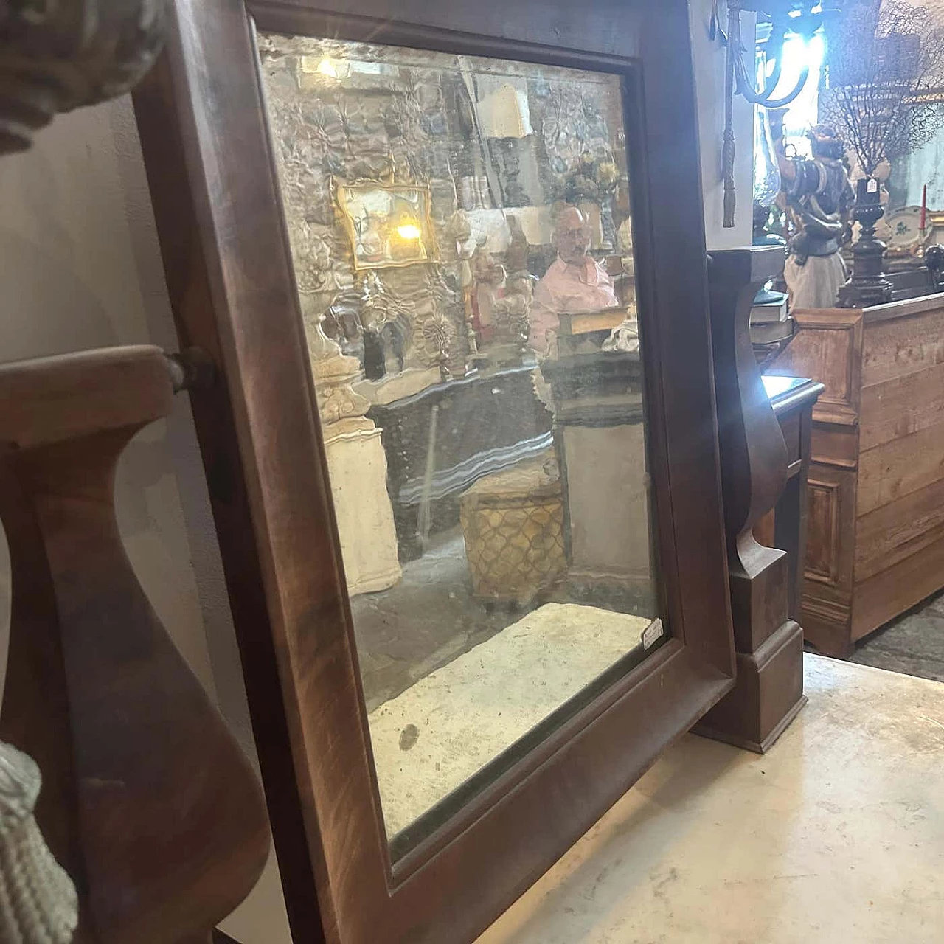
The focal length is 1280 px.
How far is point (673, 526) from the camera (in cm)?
114.9
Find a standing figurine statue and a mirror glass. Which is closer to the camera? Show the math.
Standing figurine statue: pixel (816, 217), depth ≈ 294.8 cm
Mirror glass: pixel (468, 391), depth ≈ 98.5 cm
Comparison: 98.5 < 294.8
Closer to the camera: mirror glass
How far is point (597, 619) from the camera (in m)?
1.114
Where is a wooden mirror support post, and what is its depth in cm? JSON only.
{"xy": [748, 507], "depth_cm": 121.2}
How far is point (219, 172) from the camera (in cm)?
77.2
